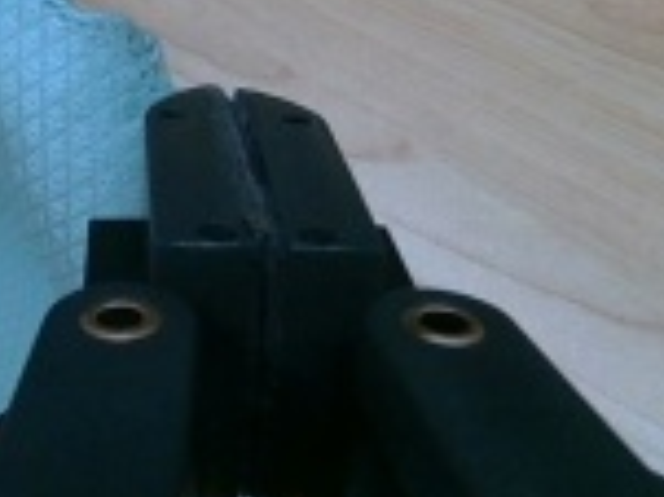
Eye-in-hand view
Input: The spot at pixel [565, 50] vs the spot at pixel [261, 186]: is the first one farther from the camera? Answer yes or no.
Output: yes
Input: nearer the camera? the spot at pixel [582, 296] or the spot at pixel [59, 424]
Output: the spot at pixel [59, 424]
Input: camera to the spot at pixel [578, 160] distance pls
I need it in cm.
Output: roughly 21.2 cm
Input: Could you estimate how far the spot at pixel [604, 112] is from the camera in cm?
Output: roughly 21.9 cm
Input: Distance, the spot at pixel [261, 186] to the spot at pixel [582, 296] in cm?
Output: roughly 11.9 cm
